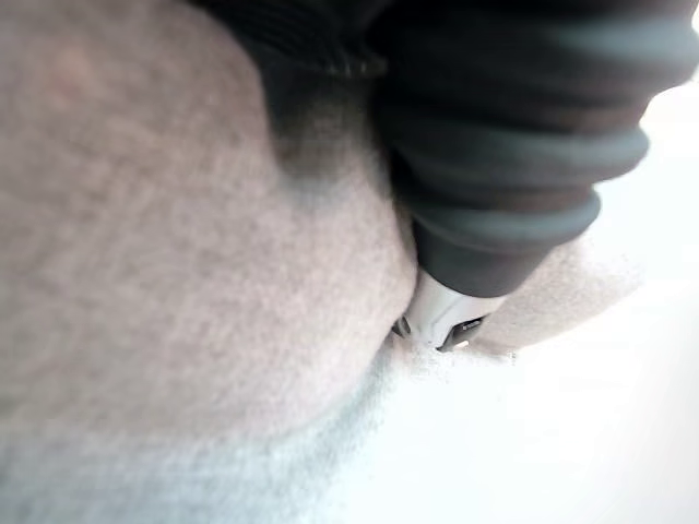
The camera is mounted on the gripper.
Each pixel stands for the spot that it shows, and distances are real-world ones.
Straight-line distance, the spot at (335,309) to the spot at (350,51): 0.052 m.
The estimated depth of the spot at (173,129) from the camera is 0.046 m.
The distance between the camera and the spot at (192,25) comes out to 0.045 m.
